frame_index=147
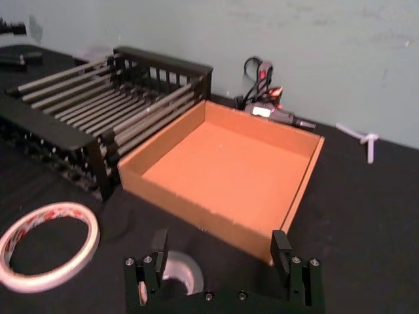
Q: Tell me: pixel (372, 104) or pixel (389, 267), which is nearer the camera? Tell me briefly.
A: Pixel (389, 267) is nearer.
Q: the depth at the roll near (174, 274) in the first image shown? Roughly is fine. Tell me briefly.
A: Depth: 24 cm.
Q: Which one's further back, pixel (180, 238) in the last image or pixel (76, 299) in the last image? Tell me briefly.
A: My answer is pixel (180, 238) in the last image.
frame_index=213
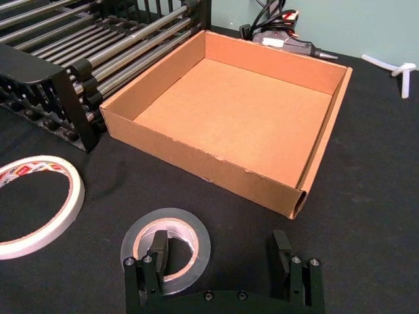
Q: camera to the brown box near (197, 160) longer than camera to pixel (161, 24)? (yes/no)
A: No.
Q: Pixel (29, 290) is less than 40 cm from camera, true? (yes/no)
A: Yes.
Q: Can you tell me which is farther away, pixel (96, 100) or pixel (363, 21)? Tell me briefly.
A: Pixel (363, 21), I'd say.
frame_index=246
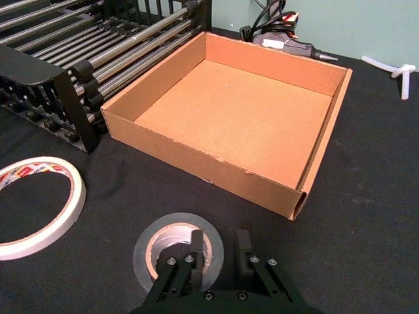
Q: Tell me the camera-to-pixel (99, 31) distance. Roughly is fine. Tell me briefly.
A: Pixel (99, 31) sits about 42 cm away.
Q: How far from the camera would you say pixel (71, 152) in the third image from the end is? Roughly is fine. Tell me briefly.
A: Approximately 31 cm.
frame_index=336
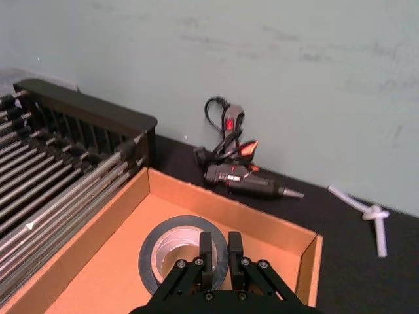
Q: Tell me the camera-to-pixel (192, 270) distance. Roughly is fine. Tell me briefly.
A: The camera is 15 cm from pixel (192, 270).
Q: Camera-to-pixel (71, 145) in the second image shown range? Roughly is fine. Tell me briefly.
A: 26 cm from the camera.
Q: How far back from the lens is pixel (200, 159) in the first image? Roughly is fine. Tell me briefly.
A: Looks like 37 cm.
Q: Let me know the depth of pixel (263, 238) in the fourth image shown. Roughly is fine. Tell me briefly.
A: Close to 28 cm.
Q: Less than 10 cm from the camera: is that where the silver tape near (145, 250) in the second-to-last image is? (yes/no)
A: No.
